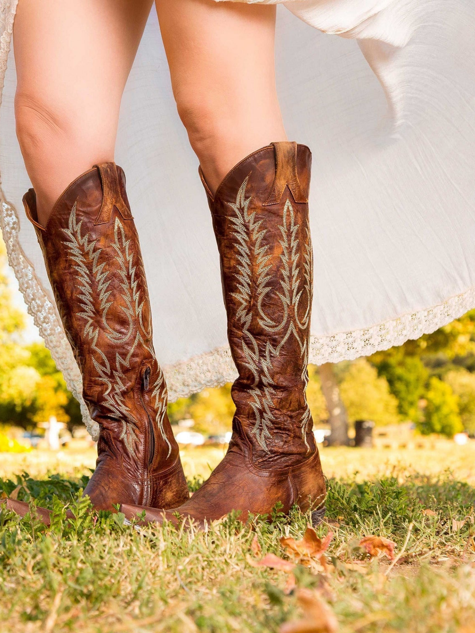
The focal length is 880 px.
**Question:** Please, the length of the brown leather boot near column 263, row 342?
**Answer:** 41.8 cm.

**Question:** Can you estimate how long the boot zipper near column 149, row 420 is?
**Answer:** 11.6 cm.

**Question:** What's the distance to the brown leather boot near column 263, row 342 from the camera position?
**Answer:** 100.8 cm.

